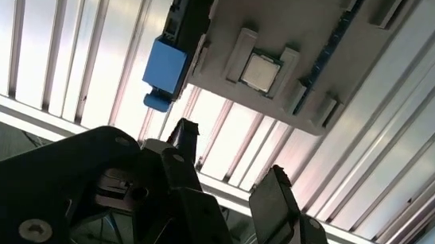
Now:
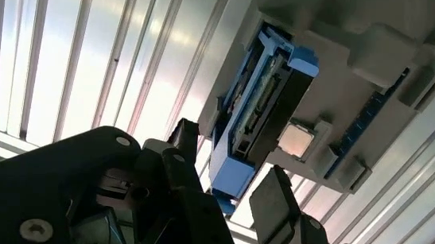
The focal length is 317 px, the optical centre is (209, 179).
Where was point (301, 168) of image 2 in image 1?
[270, 106]
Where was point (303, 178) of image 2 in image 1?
[274, 120]
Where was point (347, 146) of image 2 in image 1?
[315, 75]
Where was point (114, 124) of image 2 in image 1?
[71, 63]
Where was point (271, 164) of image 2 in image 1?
[239, 105]
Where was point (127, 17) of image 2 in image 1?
out of view
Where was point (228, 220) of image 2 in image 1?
[198, 172]
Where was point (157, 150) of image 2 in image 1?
on the gripper
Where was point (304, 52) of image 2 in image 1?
out of view
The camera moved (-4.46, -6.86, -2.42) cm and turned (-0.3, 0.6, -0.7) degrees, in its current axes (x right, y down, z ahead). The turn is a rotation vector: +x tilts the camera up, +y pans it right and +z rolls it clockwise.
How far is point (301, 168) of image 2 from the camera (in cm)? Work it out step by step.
Match in image 1: (270, 106)
Lens distortion: small
Corrected for the turn = (270, 106) rotated by (0.3, -0.6, 0.7) degrees = (268, 105)
Shift in y = 105 - 168 = -63 px
Pixels from centre = 105 - 179 = -74 px
Depth = (focal length × move down - pixels from centre × move ahead) / shift = (317 × (-6.86) - (-74) × (-2.42)) / (-63) = (-2174.62 - 179.08) / (-63) = -2353.7 / (-63) = 37.4 cm
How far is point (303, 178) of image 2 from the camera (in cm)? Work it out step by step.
Match in image 1: (274, 120)
Lens distortion: small
Corrected for the turn = (274, 120) rotated by (0.3, -0.6, 0.7) degrees = (271, 119)
Shift in y = 119 - 178 = -59 px
Pixels from centre = 119 - 179 = -60 px
Depth = (focal length × move down - pixels from centre × move ahead) / shift = (317 × (-6.86) - (-60) × (-2.42)) / (-59) = (-2174.62 - 145.2) / (-59) = -2319.82 / (-59) = 39.3 cm
